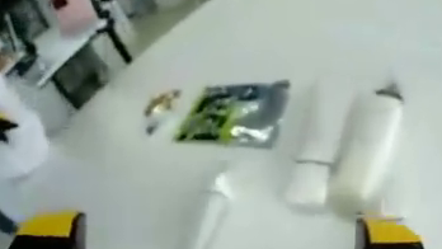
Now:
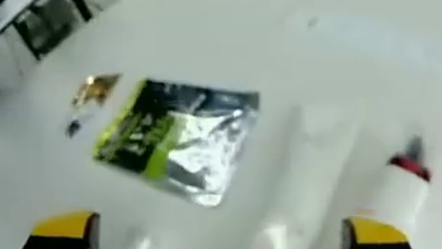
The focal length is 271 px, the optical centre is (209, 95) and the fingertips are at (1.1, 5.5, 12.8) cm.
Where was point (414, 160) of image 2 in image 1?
[391, 90]
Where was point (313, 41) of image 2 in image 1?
[320, 41]
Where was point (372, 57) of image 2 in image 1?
[362, 45]
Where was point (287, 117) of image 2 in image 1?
[309, 89]
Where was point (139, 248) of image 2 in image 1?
[225, 176]
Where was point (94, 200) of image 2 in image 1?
[182, 165]
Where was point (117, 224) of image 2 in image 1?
[204, 173]
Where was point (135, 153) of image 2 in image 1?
[208, 130]
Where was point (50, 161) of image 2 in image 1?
[137, 154]
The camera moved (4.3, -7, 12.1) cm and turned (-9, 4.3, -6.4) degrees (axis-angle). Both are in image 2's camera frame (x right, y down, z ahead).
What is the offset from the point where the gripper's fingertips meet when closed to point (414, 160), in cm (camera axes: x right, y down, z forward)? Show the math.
Same point in image 1: (391, 90)
Lens distortion: too large to triangulate
Depth: about 14.2 cm
Right of the camera: about 14.1 cm
Down from the camera: about 4.4 cm
From the fingertips = (right, down, depth) - fingertips = (14.1, 4.4, 14.2) - (1.1, 5.5, 12.8) = (13.0, -1.1, 1.4) cm
Between the fingers? no
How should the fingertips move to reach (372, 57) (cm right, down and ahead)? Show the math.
Same point in image 1: (362, 45)
Lens distortion: large, but it mostly cancels out here
With the camera's turn undone = (362, 45) rotated by (9, -4.3, 6.4) degrees = (348, 19)
Disparity in y = 19 - 57 = -38 px
Pixels from centre = 19 - 95 = -76 px
Depth = (focal length * move down - pixels from centre * move ahead) / disparity = (271 * (-7) - (-76) * 12.1) / (-38) = (-1897 - (-919.6)) / (-38) = -977.4 / (-38) = 25.7 cm
Right of the camera: about 18.0 cm
Down from the camera: about -4.2 cm
From the fingertips = (right, down, depth) - fingertips = (18.0, -4.2, 25.7) - (1.1, 5.5, 12.8) = (16.9, -9.7, 12.9) cm
Between the fingers? no
